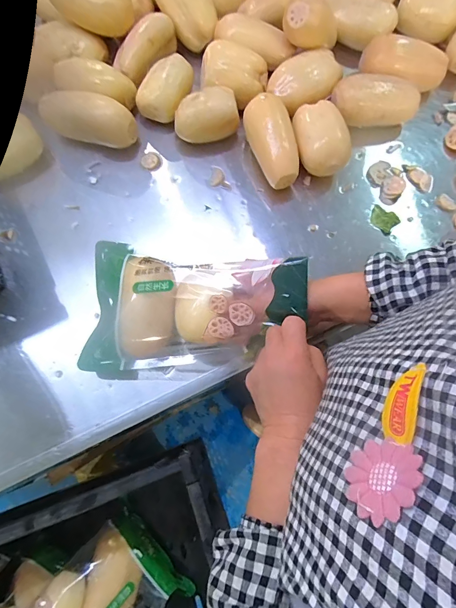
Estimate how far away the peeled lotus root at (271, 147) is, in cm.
52.3
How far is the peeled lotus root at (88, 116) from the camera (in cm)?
54.7
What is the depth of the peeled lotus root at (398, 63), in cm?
57.5
